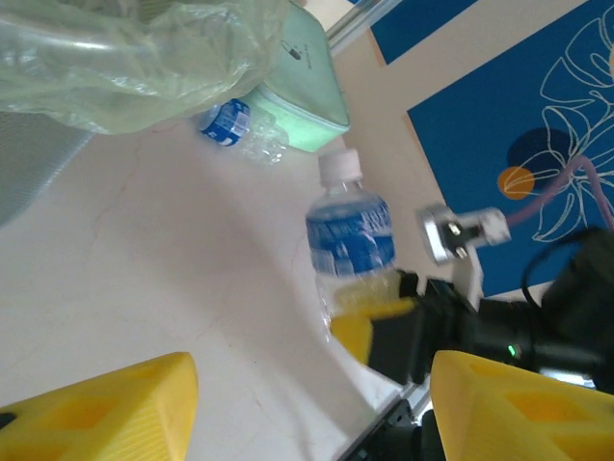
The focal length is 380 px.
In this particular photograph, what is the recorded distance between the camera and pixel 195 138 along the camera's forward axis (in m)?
0.52

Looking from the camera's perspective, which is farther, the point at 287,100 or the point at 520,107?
the point at 520,107

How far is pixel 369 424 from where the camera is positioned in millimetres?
565

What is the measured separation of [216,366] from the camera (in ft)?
1.37

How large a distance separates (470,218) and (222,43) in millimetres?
206

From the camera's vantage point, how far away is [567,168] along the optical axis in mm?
639

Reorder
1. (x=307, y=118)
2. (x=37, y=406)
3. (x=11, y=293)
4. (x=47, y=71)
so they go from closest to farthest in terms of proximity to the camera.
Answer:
(x=37, y=406), (x=47, y=71), (x=11, y=293), (x=307, y=118)

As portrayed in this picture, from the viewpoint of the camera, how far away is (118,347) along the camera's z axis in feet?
1.16

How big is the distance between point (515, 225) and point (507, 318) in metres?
0.49

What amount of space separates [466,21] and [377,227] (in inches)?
25.26

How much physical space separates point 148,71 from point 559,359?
1.031 ft

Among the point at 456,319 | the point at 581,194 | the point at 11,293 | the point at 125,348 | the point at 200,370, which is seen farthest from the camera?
the point at 581,194

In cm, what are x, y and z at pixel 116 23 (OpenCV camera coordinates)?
(-6.3, -6.8, 12.4)

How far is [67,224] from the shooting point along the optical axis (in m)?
0.36

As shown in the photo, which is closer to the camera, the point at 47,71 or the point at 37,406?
the point at 37,406

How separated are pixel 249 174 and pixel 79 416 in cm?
51.3

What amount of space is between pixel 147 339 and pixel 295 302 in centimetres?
22.0

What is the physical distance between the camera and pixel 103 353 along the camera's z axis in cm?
34.2

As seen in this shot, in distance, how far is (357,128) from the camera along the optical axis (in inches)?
34.65

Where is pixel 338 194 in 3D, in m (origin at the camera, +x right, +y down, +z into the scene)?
(0.024, -0.027, 0.281)

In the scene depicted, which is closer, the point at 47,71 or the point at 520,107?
the point at 47,71

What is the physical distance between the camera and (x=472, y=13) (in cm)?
70.4

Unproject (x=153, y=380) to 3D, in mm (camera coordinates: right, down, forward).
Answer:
(-31, 30, 76)
